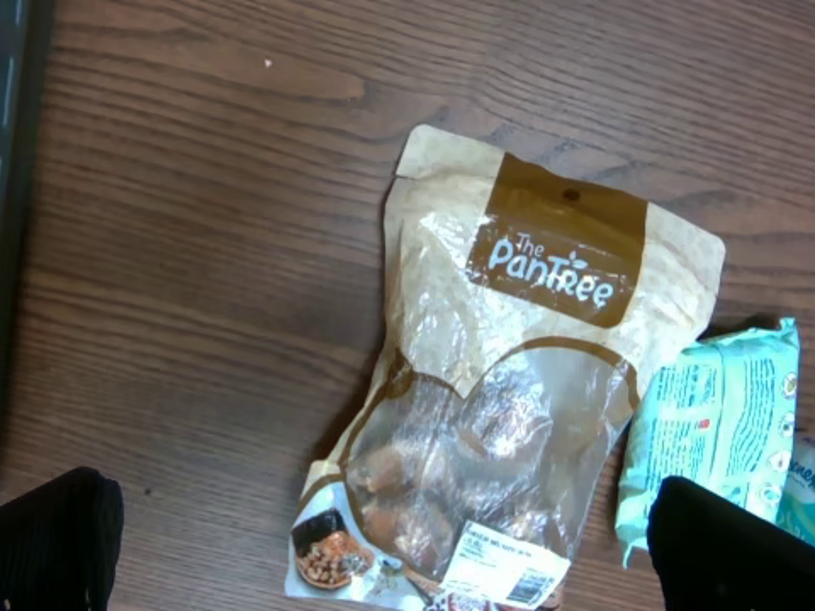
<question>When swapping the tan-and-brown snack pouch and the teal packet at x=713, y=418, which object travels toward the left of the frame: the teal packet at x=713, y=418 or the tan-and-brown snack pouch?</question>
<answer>the teal packet</answer>
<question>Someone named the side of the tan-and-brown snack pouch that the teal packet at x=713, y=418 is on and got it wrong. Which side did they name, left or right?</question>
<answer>left</answer>
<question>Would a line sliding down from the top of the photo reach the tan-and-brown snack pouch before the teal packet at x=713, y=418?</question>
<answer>yes</answer>
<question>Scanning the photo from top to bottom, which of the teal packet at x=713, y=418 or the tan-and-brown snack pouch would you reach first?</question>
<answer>the tan-and-brown snack pouch</answer>
